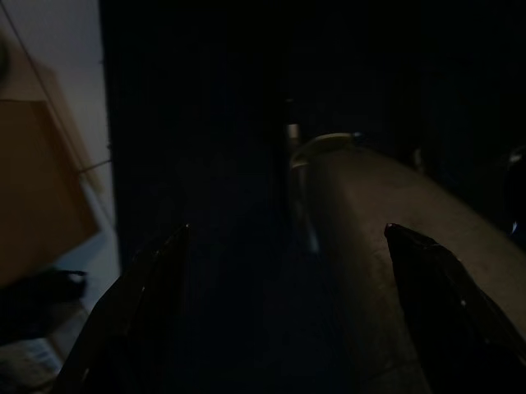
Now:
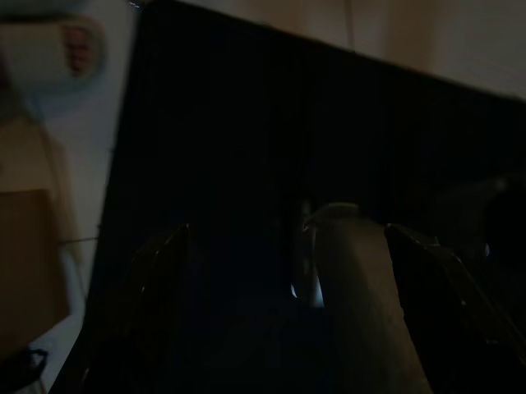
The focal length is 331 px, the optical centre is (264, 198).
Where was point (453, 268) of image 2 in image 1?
on the gripper
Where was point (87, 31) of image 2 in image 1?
out of view
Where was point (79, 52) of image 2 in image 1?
out of view
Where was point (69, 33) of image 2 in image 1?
out of view
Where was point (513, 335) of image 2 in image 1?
on the gripper
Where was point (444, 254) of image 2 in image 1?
on the gripper
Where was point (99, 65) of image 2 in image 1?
out of view
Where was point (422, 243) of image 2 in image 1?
on the gripper
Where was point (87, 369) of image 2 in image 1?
on the gripper
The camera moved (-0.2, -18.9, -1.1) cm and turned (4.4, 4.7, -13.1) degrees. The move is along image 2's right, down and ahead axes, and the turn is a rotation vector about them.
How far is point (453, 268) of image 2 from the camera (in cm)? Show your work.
Match in image 1: it moves with the camera, so can't triangulate
Depth by eye ≈ 7.7 cm
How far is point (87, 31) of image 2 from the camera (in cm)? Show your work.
Match in image 1: out of view, so can't triangulate
Depth by eye ≈ 53.8 cm
